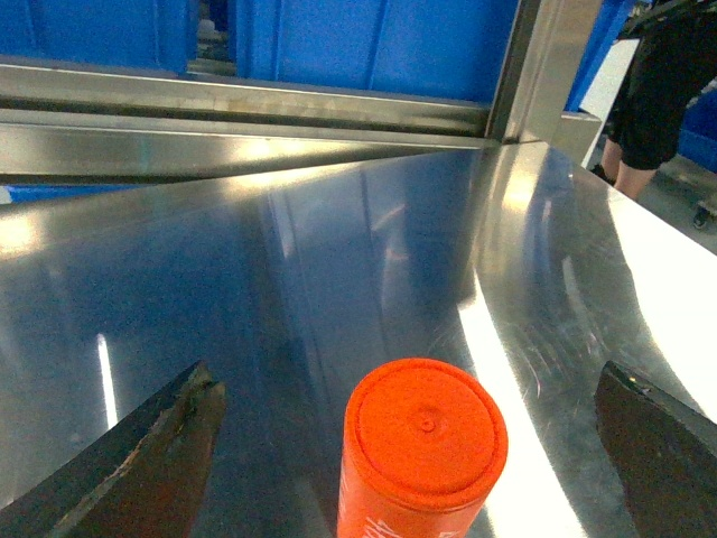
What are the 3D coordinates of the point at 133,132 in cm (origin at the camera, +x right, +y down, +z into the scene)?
(-19.3, -12.2, 37.5)

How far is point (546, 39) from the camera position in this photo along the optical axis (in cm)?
44.2

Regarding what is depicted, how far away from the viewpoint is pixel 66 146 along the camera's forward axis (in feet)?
1.182

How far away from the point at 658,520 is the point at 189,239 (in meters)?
0.328

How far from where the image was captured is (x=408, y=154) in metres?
0.503

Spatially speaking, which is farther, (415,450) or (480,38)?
(480,38)

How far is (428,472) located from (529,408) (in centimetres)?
16.0

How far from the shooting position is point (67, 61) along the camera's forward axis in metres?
0.393

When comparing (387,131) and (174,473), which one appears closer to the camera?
(174,473)

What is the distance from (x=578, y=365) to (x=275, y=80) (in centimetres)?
38.5

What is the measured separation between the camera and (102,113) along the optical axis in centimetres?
39.0

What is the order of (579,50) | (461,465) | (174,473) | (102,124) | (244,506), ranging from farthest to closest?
1. (579,50)
2. (102,124)
3. (244,506)
4. (461,465)
5. (174,473)

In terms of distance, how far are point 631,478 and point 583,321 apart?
9.23 inches

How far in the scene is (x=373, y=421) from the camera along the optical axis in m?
0.116

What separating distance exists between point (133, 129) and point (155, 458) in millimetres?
376

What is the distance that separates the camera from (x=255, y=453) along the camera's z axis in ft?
0.680

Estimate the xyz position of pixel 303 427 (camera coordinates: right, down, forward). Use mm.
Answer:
(-31, 73, 220)

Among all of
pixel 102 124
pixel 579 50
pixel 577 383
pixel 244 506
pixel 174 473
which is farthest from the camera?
pixel 579 50

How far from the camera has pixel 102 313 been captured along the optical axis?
27.6 centimetres

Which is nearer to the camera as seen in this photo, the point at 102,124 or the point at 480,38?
the point at 102,124

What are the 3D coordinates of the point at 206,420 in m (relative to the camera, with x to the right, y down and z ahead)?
(-0.032, 0.029, 0.091)

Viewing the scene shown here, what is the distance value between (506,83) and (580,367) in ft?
1.102

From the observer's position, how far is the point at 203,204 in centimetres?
37.5
